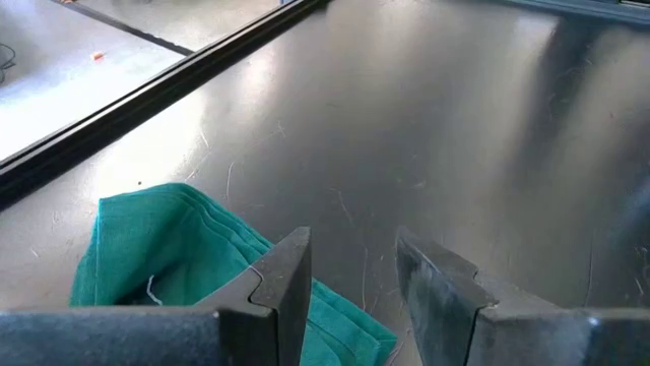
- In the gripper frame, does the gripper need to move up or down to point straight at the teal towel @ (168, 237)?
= down
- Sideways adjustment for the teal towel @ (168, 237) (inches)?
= left by 4.6
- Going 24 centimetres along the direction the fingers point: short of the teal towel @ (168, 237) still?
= no
